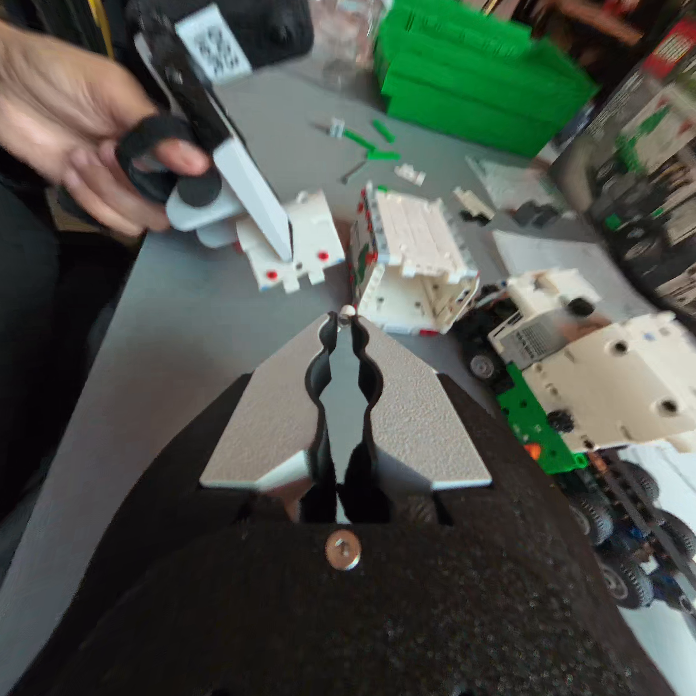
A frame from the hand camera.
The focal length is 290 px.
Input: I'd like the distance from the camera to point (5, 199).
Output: 205 mm.
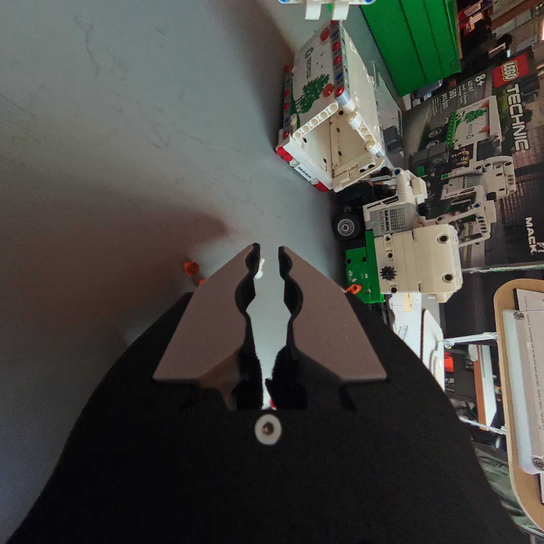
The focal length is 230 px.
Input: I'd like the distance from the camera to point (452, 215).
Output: 409 mm.
